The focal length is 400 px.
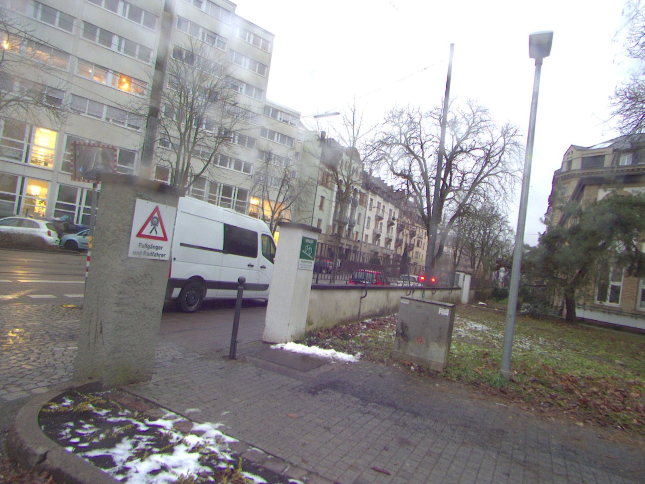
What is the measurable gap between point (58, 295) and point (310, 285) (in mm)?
6284

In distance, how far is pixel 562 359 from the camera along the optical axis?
26.0 feet

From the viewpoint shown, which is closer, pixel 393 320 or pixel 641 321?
pixel 393 320

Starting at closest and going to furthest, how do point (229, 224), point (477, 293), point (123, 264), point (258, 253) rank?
point (123, 264) < point (229, 224) < point (258, 253) < point (477, 293)

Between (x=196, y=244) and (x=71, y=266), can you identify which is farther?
(x=71, y=266)

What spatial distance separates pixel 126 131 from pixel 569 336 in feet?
112

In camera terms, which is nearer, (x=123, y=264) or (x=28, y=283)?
(x=123, y=264)

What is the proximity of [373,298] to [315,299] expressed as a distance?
2.96 m

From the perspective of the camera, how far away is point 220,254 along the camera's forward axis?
9.40 m

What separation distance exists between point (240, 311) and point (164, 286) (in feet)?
19.6

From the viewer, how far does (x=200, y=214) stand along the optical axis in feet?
29.2

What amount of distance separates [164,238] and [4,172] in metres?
33.3

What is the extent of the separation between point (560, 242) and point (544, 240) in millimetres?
1080

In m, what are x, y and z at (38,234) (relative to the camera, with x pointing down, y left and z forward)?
(-0.37, 14.58, 20.96)

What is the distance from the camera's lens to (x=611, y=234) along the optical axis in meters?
14.4

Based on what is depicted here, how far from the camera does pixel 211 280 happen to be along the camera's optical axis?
9.16 meters

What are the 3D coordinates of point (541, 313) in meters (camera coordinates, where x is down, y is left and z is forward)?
(3.11, -9.80, 17.39)

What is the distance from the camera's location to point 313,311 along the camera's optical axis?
705 cm

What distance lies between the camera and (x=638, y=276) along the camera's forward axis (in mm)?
16752

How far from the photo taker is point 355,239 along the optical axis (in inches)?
2935

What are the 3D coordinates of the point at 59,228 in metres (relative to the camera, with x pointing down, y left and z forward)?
(-0.83, 16.93, 26.22)

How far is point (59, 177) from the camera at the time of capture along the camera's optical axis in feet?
102

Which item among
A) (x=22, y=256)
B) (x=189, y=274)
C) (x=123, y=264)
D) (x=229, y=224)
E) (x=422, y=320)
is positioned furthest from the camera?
(x=22, y=256)
